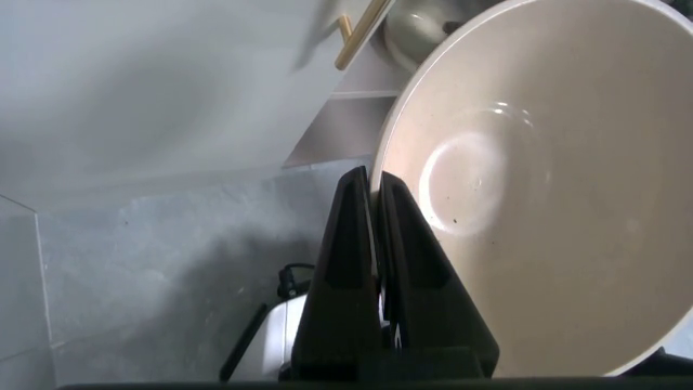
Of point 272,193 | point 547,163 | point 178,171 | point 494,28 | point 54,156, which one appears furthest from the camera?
point 272,193

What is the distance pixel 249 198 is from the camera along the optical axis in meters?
0.818

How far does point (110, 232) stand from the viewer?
2.236 feet

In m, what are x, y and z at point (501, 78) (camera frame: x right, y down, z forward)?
(0.068, -0.053, 0.153)

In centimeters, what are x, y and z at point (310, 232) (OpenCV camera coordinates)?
(-8.5, 7.6, 85.8)

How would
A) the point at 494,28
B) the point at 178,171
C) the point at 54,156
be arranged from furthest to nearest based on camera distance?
the point at 178,171, the point at 54,156, the point at 494,28

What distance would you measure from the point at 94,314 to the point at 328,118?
61.3cm

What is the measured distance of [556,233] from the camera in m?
0.173

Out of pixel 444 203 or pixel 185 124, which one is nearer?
pixel 444 203

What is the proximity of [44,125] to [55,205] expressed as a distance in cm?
30.1

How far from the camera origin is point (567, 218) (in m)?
0.171

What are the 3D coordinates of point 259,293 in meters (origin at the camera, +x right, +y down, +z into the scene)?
(-0.189, 0.203, 0.776)

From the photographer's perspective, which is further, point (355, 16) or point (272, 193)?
point (272, 193)

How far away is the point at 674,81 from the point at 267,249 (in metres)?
0.755

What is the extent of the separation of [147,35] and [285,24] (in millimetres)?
98

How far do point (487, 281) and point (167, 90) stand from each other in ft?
1.011

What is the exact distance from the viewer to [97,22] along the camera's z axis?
222 mm

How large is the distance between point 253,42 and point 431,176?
0.657 feet

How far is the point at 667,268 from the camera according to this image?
14.5 centimetres

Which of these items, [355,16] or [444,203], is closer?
[444,203]

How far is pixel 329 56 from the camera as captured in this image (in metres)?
0.339

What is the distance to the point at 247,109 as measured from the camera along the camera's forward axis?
40.6 centimetres

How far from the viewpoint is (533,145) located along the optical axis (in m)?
0.170
